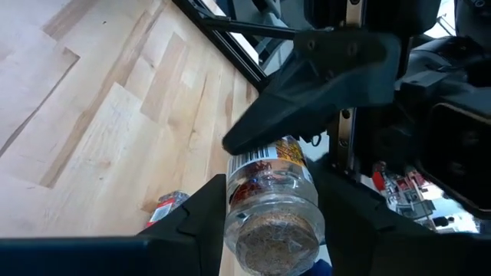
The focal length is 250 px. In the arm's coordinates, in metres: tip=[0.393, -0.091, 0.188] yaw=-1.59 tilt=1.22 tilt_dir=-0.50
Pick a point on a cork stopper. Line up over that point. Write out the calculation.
Cork stopper: pixel (277, 248)
Going straight down, the gripper lands at: (270, 183)
Gap right in the picture ≈ -0.011 m, after correcting for the viewing angle (in raw pixels, the point is right of the landing spot)
Gap up in the picture ≈ -0.030 m
Picture right, in the arm's axes = (cos(yaw), sin(yaw)) = (cos(-1.59), sin(-1.59)) = (-0.019, -1.000)
Picture up, in the arm's axes = (-sin(yaw), cos(yaw)) = (1.000, -0.019)
Move = gap right · picture right + gap up · picture up = -0.011 · (-0.019, -1.000) + (-0.030) · (1.000, -0.019) = (-0.030, 0.012) m
New position = tip + move = (0.393, -0.091) + (-0.030, 0.012) = (0.363, -0.079) m
Distance to move = √((-0.030)² + 0.012²) = 0.032 m
Lined up already (within 0.02 m)? 0.032 ≥ 0.02, so no
